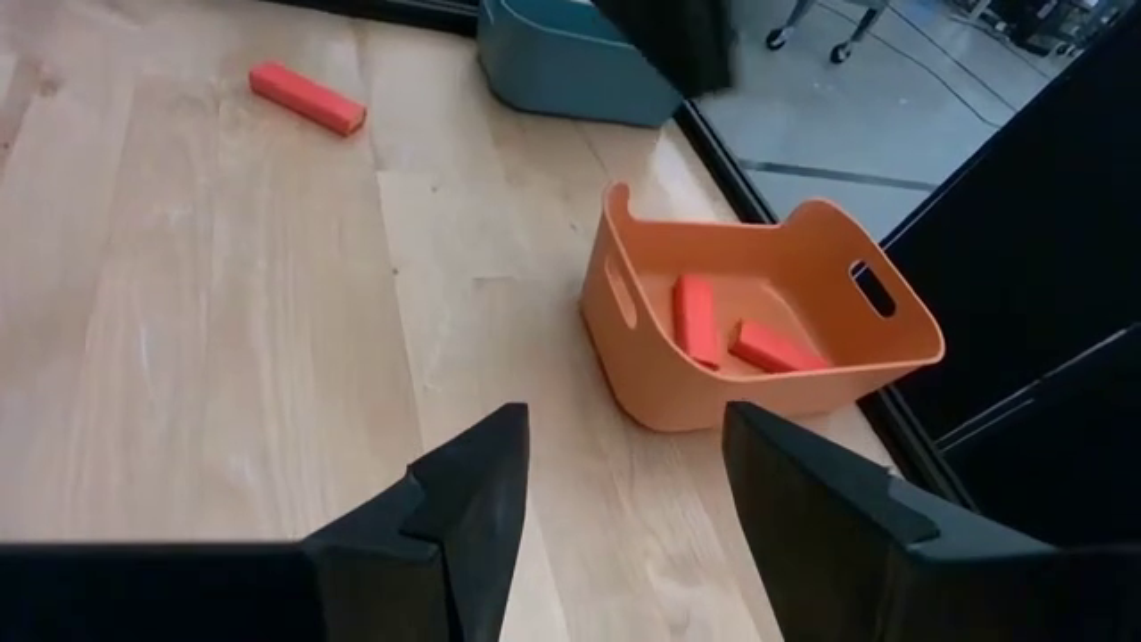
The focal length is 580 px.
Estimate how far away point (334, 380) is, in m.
0.286
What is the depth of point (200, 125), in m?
0.362
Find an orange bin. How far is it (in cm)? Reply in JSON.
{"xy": [778, 268], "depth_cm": 43.3}
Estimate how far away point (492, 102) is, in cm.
49.3
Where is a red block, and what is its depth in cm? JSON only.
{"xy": [279, 82], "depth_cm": 39.1}
